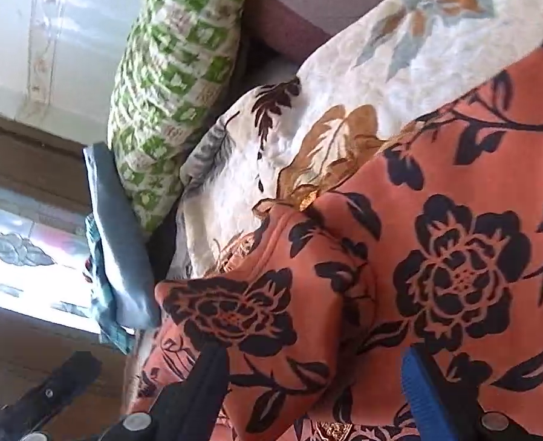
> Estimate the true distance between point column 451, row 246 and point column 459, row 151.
~4.6 centimeters
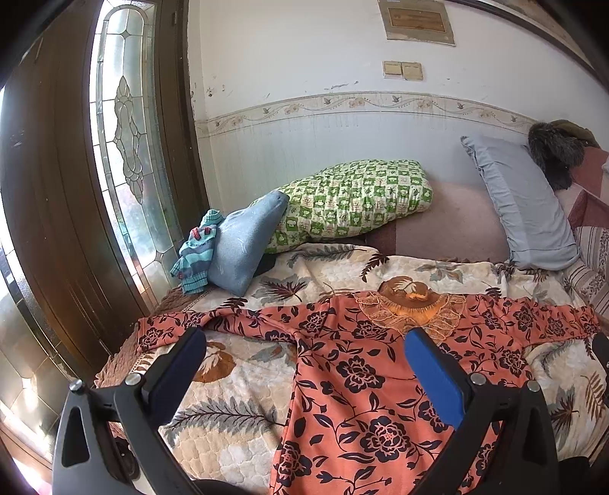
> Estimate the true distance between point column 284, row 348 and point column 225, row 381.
~13.3 centimeters
